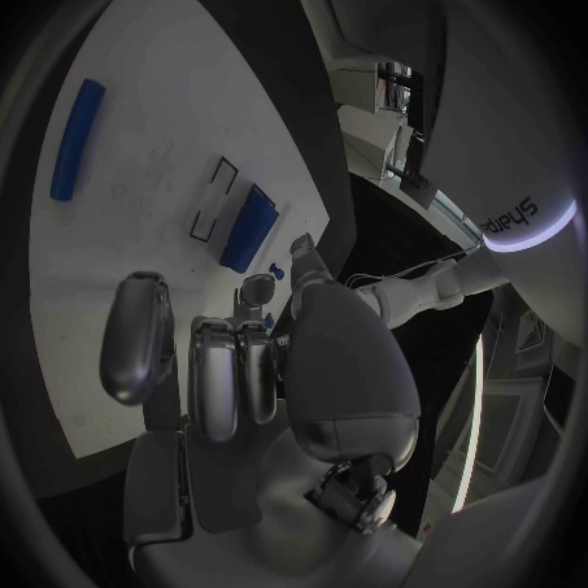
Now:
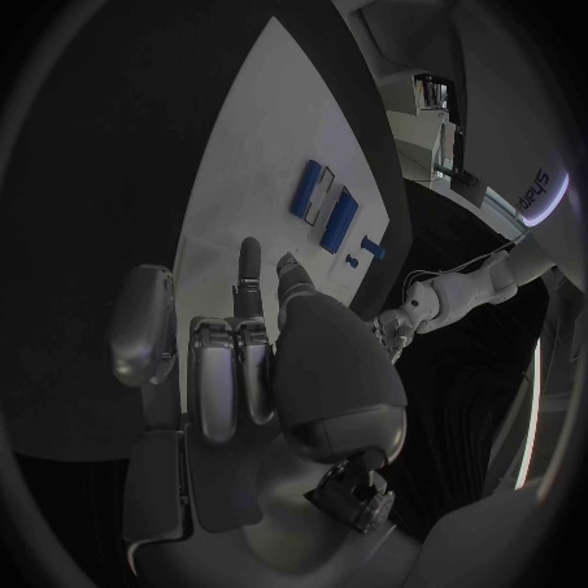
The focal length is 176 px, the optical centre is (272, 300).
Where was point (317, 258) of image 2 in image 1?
[223, 279]
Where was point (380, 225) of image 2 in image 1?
[318, 224]
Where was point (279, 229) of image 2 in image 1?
[157, 250]
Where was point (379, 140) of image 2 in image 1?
[319, 126]
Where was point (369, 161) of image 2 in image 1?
[302, 150]
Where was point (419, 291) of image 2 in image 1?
[360, 297]
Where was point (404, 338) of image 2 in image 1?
hidden
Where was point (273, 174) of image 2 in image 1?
[135, 178]
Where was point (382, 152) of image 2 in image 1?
[322, 141]
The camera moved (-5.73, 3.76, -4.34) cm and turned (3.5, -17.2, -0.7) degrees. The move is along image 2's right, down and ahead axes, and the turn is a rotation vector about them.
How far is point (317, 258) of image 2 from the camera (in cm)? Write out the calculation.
Same point in image 1: (223, 279)
Lens distortion: too large to triangulate
Estimated depth ≈ 24.3 cm
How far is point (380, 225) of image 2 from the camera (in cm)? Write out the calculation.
Same point in image 1: (318, 224)
Lens distortion: too large to triangulate
Estimated depth ≈ 31.6 cm
